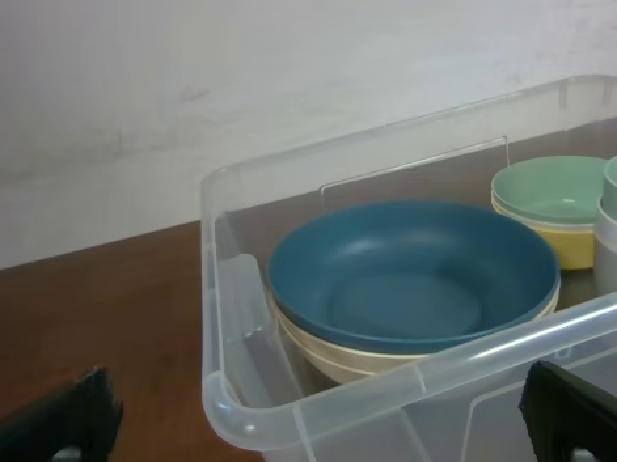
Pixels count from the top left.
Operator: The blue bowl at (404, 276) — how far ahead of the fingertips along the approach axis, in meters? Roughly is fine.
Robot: 0.25 meters in the pointing direction.
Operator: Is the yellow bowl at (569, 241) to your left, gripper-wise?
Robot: no
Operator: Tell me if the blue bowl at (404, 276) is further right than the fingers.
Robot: yes
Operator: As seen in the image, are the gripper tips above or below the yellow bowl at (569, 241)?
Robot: The gripper tips appear below the yellow bowl at (569, 241) in the image.
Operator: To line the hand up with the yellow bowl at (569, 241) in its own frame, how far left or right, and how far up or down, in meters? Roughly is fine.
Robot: Shift 0.19 meters to the right and 0.08 meters down.
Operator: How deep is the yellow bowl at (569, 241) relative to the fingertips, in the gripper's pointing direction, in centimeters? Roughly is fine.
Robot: I'd say 23 centimeters.
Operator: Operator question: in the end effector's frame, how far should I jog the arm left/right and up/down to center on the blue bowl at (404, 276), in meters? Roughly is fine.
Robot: The sideways and vertical offset from the gripper's axis to the blue bowl at (404, 276) is 0.07 meters to the right and 0.12 meters down.
